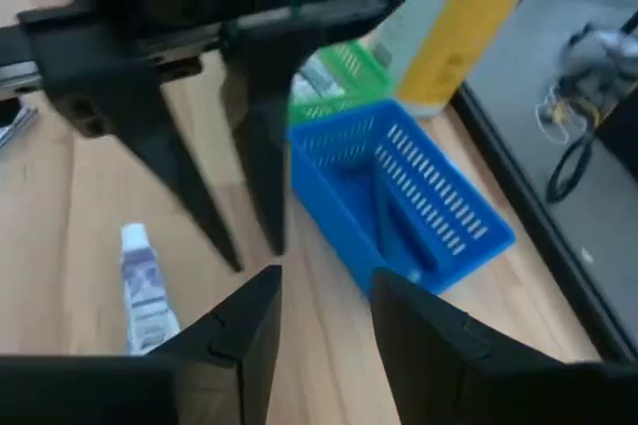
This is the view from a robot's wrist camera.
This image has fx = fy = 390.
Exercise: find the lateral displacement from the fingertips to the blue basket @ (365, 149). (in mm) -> 50 mm right.
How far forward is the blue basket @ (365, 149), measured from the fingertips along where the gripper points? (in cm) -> 25.0 cm.
